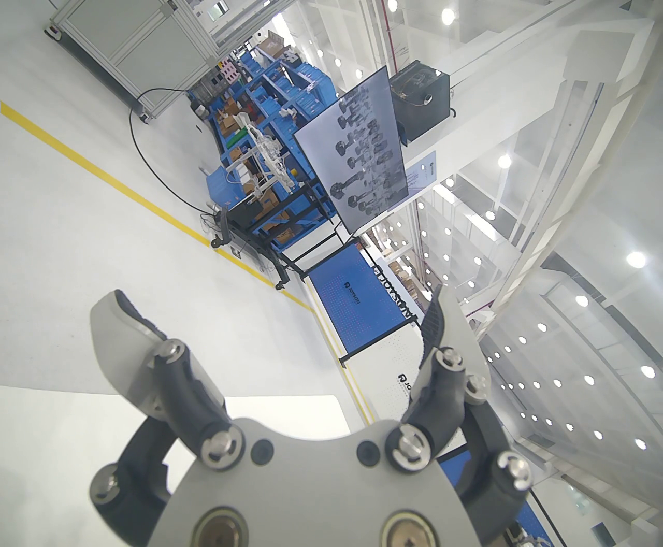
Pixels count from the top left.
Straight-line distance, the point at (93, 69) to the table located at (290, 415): 2.98 m.
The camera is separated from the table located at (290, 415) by 0.55 m.
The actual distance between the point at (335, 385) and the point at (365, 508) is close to 2.81 m.
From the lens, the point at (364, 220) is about 2.59 m away.
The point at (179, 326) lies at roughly 1.25 m from the camera.
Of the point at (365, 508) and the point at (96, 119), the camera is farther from the point at (96, 119).
